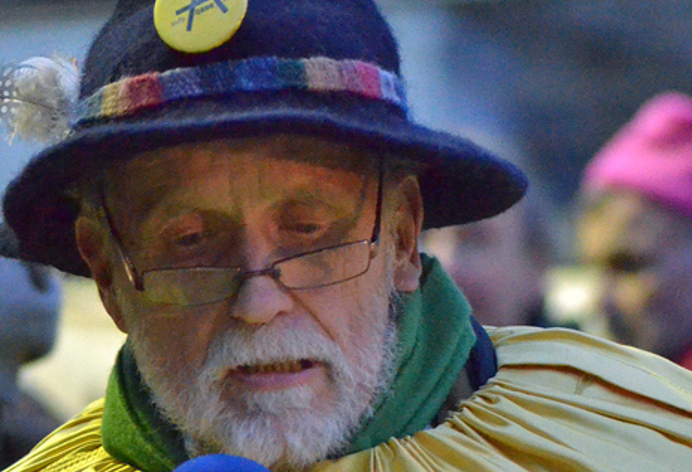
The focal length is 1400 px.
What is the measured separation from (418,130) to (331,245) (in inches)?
8.2

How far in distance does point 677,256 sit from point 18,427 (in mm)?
2484

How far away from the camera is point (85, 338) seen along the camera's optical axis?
5.19 m

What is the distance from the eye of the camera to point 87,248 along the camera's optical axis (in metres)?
2.27

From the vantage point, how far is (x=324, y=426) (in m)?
2.00

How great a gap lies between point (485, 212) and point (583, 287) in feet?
16.2

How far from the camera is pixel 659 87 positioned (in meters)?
10.5

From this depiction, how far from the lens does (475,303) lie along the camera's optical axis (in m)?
4.49

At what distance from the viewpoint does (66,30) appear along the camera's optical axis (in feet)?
21.1

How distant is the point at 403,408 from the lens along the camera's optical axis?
209 centimetres

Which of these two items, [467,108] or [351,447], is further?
[467,108]

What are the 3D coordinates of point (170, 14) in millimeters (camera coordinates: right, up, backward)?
(-245, 309, -1988)

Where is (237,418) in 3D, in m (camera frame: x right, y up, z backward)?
(-0.16, -0.26, -2.01)

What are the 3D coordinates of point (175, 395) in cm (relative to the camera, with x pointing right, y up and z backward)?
(-25, -24, -209)

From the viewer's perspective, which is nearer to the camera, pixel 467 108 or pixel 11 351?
pixel 11 351

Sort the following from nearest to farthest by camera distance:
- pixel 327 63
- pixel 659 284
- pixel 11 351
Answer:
pixel 327 63, pixel 11 351, pixel 659 284

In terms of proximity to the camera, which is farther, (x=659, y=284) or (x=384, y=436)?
(x=659, y=284)

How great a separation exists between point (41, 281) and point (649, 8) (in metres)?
7.52

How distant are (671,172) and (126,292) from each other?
9.95ft

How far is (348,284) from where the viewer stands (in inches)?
81.2

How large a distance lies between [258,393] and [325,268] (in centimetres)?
20

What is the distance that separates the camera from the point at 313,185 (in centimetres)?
202

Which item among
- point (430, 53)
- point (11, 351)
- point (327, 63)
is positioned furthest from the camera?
point (430, 53)
